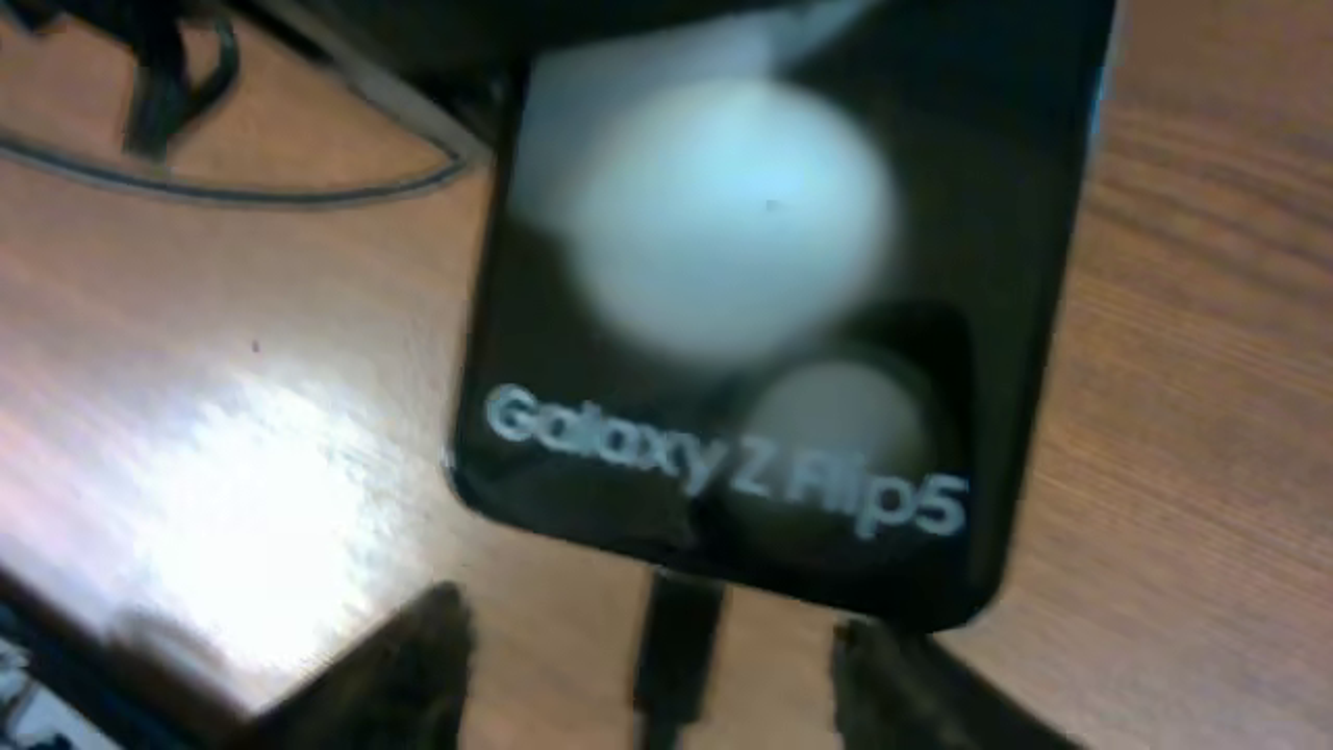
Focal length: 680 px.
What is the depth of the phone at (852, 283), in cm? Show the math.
True size ~ 6.8 cm
Opposite edges: (495, 212), (1051, 323)
Size in pixels = sqrt((1051 - 495)**2 + (323 - 212)**2) = 567 px
Distance = focal length * true size / size in pixels = 680 * 6.8 / 567 = 8.2 cm
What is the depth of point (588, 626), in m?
0.247
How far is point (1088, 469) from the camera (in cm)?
20.8
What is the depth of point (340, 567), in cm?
27.6
